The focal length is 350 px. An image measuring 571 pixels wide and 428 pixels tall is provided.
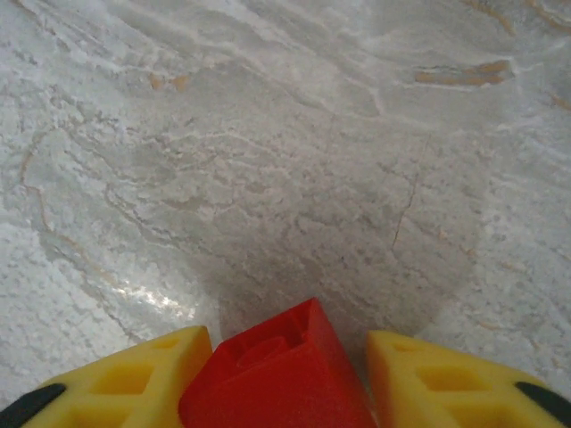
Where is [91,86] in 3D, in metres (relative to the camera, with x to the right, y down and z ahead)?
(-0.058, -0.038, 0.103)

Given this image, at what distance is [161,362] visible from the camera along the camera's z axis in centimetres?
7.2

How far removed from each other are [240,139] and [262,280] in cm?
4.0

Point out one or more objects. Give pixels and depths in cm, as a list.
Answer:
- single red brick (281, 375): 6.5 cm

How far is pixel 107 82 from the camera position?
0.102 m

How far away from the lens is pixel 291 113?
96mm

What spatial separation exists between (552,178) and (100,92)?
0.418ft

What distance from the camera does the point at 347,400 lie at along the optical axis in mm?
66

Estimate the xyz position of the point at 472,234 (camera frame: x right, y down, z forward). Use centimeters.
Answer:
(4.9, 0.5, 9.1)

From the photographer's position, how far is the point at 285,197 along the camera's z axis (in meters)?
0.097

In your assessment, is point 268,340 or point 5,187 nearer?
point 268,340

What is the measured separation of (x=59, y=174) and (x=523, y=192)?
132 millimetres

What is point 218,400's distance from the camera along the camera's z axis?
0.067 metres

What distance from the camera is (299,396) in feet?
0.212

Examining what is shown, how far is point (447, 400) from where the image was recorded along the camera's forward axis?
0.188ft

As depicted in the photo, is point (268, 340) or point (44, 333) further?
point (44, 333)

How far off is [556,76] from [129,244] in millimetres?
124
